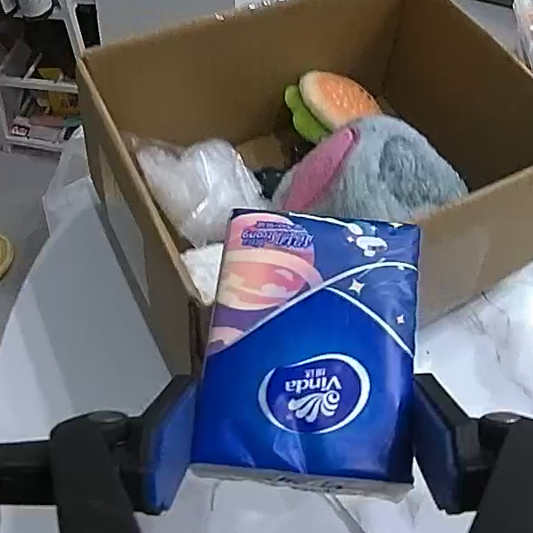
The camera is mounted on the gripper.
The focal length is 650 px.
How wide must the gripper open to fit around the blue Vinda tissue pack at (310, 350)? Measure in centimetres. 4.8 centimetres
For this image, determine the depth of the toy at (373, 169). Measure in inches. 10.9 inches
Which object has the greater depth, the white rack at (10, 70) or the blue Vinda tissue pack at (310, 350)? the white rack
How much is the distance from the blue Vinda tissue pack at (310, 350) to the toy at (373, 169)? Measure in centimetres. 14.3 centimetres
